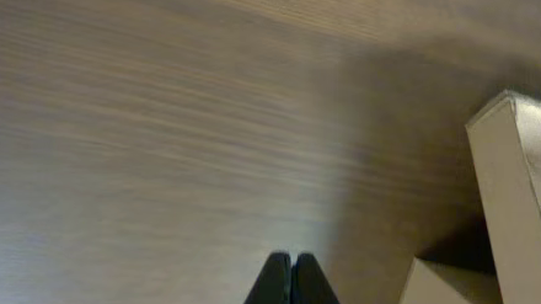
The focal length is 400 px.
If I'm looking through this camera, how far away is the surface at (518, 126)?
Its depth is about 0.234 metres.
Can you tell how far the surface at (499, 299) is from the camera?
About 0.259 metres from the camera.
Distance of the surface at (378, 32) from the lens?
Somewhere near 0.267 metres.
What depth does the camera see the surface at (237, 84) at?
The surface at (237, 84) sits about 0.258 metres away.
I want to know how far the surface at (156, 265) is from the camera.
The camera is 0.270 metres from the surface at (156, 265).
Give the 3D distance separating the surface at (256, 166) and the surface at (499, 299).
Just about 0.185 metres.
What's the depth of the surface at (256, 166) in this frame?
0.270 metres.
